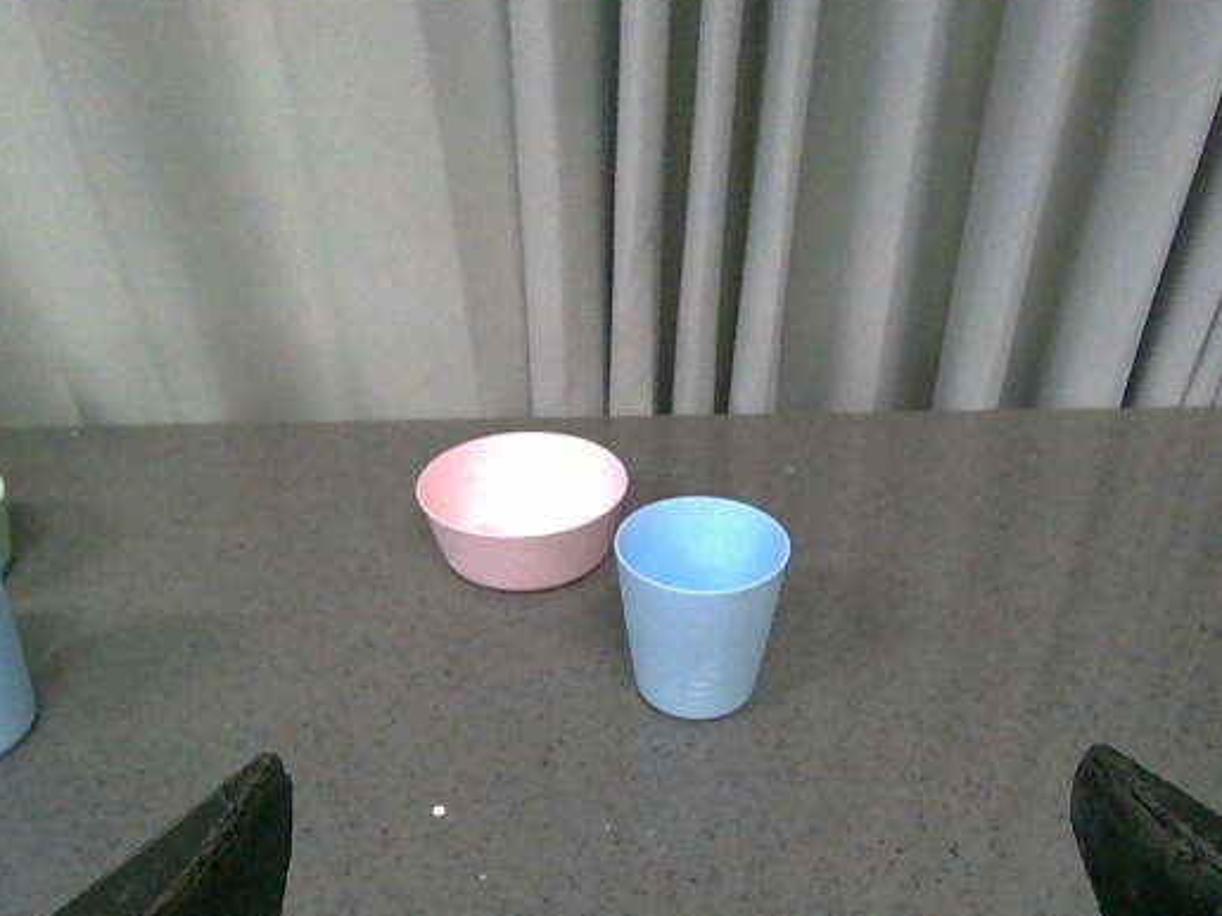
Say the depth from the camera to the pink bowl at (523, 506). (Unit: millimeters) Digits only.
597
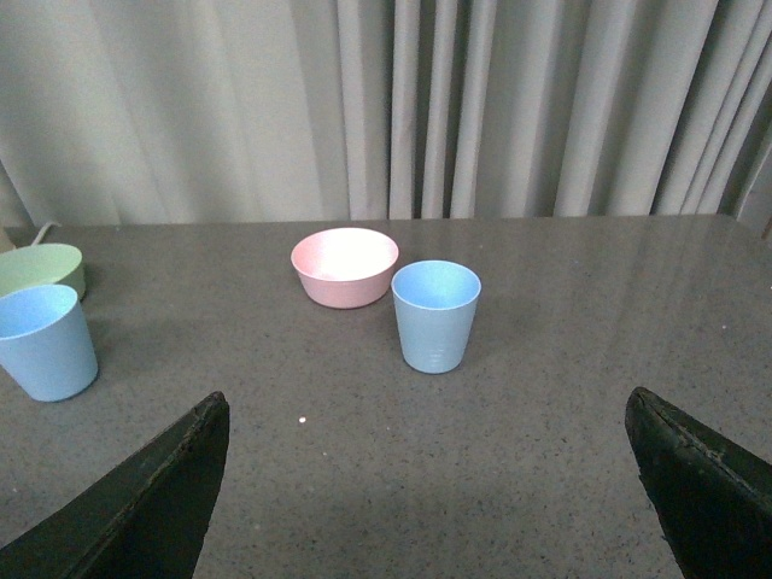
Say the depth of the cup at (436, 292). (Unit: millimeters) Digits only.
455
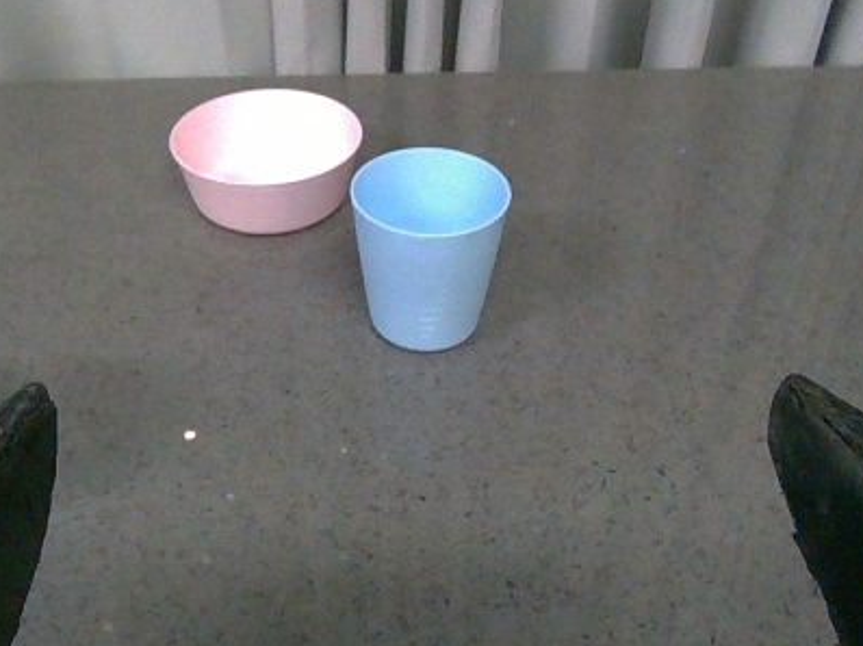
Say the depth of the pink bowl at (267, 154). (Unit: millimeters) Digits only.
597
